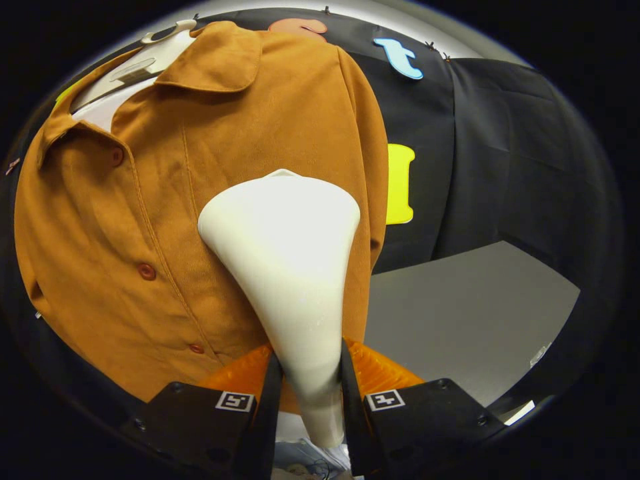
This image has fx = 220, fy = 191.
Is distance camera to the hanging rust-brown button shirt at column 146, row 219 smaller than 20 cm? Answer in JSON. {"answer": true}
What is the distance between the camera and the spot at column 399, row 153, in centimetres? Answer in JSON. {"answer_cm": 66.6}
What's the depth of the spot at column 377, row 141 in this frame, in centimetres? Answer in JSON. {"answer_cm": 15.1}
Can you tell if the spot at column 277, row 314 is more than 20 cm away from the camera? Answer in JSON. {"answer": false}
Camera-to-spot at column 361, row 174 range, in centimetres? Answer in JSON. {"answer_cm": 14.3}
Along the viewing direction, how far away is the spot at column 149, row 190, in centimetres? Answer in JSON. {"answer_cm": 10.3}
